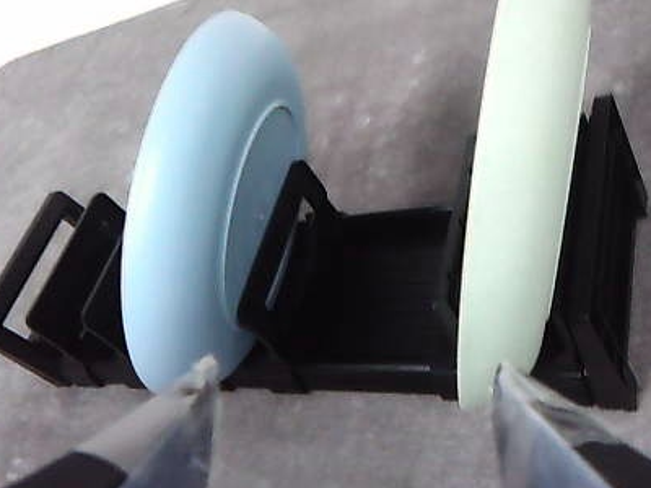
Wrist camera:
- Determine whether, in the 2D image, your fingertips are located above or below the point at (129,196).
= Below
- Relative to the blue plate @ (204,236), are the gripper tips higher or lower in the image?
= Lower
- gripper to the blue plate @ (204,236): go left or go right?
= left
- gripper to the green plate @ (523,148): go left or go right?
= right
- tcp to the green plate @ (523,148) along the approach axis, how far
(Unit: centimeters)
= 9.5
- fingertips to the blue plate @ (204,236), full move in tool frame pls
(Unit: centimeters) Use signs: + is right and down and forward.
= -6.3, 3.5, 17.0
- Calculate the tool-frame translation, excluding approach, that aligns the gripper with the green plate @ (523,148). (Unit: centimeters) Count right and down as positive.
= 4.9, -2.1
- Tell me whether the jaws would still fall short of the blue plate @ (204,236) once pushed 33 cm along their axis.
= No
